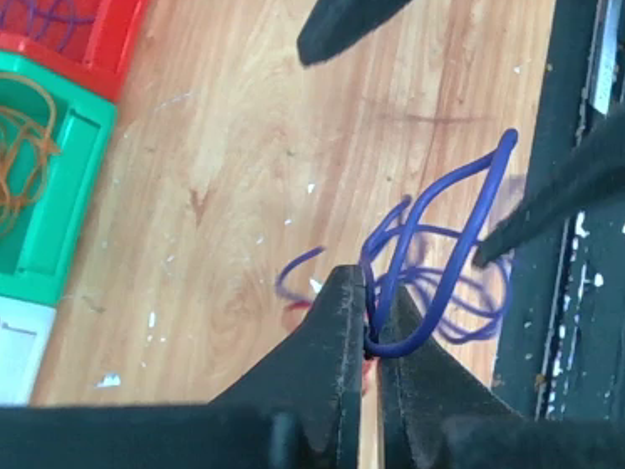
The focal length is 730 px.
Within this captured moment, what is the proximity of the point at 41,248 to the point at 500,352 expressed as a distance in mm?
282

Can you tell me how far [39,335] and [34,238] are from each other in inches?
2.08

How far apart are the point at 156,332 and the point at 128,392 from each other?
3.9 cm

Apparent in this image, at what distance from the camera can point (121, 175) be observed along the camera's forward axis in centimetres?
45.9

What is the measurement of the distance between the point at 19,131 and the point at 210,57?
0.408 feet

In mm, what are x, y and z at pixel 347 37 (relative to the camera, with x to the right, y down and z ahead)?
(10, -52, 189)

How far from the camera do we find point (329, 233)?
460mm

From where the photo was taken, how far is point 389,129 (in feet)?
1.55

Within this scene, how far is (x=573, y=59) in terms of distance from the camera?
497 mm

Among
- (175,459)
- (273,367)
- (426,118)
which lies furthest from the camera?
(426,118)

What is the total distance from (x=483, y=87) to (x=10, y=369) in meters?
0.33

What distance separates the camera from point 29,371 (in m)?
0.41

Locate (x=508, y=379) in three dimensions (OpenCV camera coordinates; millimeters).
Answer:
(126, 93, 459)

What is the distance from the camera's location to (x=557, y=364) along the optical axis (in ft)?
1.50

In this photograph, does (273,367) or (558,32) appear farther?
(558,32)

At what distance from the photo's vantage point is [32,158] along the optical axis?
449 millimetres

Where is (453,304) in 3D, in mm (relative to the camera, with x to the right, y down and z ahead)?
(90, 44, 456)

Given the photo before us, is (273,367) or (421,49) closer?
(273,367)

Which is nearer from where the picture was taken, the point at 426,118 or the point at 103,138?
the point at 103,138

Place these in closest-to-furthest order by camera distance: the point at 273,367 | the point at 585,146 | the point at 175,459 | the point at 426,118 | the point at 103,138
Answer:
the point at 175,459 → the point at 273,367 → the point at 585,146 → the point at 103,138 → the point at 426,118

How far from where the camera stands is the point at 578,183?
15.1cm

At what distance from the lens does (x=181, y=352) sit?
0.45m

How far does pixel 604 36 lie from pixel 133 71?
1.064 feet
